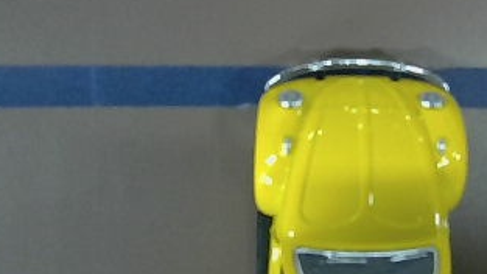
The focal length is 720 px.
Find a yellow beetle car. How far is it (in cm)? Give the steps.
Position in the image: (360, 140)
Opposite edges: (268, 266), (450, 266)
Size in the image = 450 − 268 = 182 px
Real size ≈ 3.9 cm
Depth = focal length × real size / size in the image = 720 × 3.9 / 182 = 15.4 cm
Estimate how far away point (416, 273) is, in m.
0.139
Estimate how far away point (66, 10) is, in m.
0.167
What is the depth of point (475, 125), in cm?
17.7
